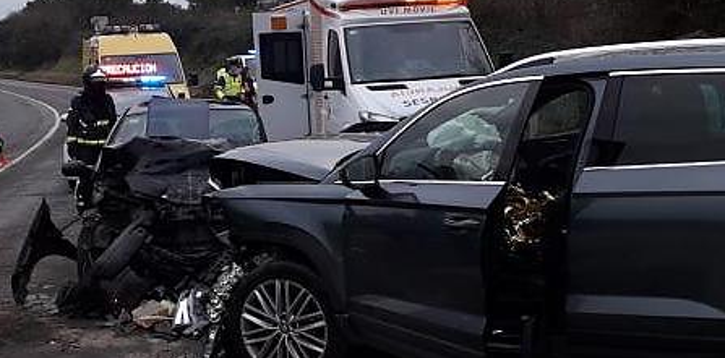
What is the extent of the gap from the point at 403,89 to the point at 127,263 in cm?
529

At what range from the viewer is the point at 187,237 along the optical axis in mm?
7219

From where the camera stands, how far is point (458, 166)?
5.07 metres

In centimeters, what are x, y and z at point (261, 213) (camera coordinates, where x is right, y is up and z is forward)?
(-55, -19, 562)

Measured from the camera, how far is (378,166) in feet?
17.1

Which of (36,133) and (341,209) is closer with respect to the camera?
(341,209)

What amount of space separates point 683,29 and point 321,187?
650 inches

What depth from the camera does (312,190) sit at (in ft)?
18.1

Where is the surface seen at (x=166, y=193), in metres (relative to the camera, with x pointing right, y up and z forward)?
(-1.39, -0.11, 7.29)

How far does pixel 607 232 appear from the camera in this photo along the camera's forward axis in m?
4.53

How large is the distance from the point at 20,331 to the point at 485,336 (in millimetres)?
3624

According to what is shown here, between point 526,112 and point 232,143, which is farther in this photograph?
point 232,143

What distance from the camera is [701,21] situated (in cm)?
1974

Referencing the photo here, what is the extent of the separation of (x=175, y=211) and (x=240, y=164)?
718 millimetres

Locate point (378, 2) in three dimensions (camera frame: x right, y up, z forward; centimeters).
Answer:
(19, 210, 1227)

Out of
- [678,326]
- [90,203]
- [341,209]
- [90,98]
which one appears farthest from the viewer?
[90,98]

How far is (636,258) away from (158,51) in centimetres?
1958

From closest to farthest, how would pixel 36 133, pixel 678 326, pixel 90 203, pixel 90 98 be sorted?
1. pixel 678 326
2. pixel 90 203
3. pixel 90 98
4. pixel 36 133

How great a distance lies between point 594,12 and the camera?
29043 mm

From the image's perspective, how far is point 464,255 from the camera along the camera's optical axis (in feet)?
15.8

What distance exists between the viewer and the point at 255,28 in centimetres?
1465

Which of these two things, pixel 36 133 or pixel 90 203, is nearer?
pixel 90 203

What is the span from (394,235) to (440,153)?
18.8 inches
